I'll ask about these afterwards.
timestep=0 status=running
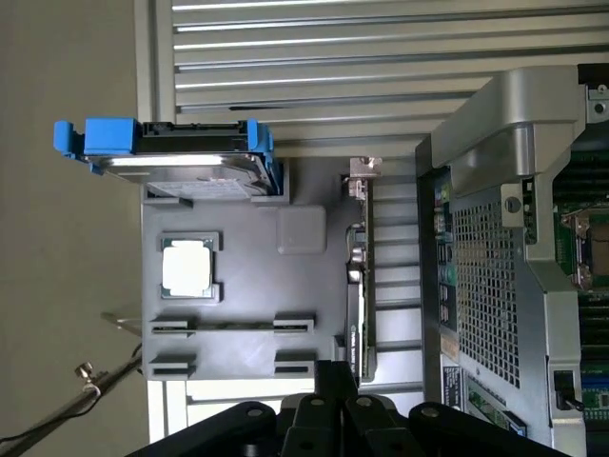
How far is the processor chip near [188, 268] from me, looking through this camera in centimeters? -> 33.6 cm
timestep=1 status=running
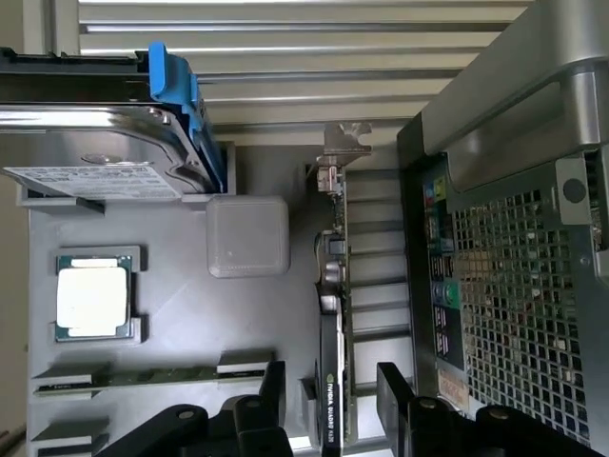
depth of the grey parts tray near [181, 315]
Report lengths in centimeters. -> 25.7 cm
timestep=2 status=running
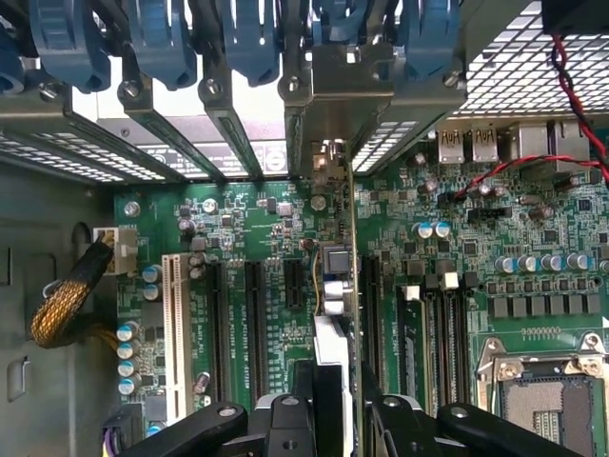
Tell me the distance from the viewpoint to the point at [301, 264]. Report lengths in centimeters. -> 20.0 cm
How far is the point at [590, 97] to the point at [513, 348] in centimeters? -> 13.0 cm
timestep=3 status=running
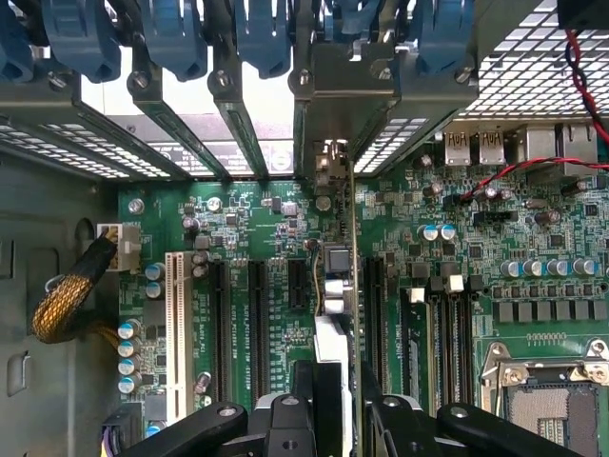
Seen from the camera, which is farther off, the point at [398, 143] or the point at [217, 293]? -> the point at [217, 293]
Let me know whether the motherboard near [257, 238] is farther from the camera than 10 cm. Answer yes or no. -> yes
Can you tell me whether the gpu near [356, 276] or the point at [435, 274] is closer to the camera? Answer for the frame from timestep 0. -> the gpu near [356, 276]
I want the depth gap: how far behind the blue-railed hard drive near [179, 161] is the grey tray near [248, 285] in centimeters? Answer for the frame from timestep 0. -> 14.0 cm
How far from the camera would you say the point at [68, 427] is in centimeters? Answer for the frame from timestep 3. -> 16.4 cm
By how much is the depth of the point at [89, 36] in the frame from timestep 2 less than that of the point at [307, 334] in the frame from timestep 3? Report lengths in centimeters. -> 11.9 cm
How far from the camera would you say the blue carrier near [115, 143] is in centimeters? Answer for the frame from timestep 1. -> 13.9 cm
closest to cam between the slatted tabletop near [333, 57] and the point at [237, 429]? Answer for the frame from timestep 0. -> the point at [237, 429]
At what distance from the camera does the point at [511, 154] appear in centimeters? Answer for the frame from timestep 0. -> 20.5 cm
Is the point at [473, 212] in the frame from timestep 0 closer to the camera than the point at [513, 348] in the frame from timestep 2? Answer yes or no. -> no
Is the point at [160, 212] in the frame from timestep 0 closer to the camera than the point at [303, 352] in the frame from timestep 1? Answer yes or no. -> no
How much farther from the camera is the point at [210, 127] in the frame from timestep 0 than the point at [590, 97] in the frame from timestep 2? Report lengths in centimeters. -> 5.3 cm
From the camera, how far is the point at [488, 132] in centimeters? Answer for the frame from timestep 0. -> 21.3 cm
